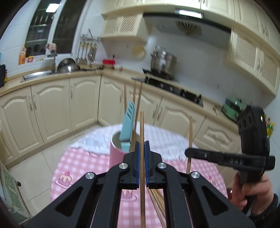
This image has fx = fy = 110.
Ranking the surface at <178, 30> and the pink cup near <117, 156> by distance from the camera, which comes out farther?
Answer:
the surface at <178, 30>
Q: distance between the pink cup near <117, 156> and the surface at <149, 91>? Round it. Write numbers in words.
Answer:
eighty-one centimetres
Roughly how far is the surface at <178, 30> from the surface at <204, 95> in the actual scene? Round it. Write numbers in words.
Answer:
eighty-eight centimetres
Estimate depth: the surface at <204, 95>. Round it. Write numbers in words.
Answer:
one hundred eighteen centimetres
Quick check: how far is the surface at <67, 144> from the surface at <143, 31>? Round it. Write numbers in words.
Answer:
one hundred seventy-three centimetres
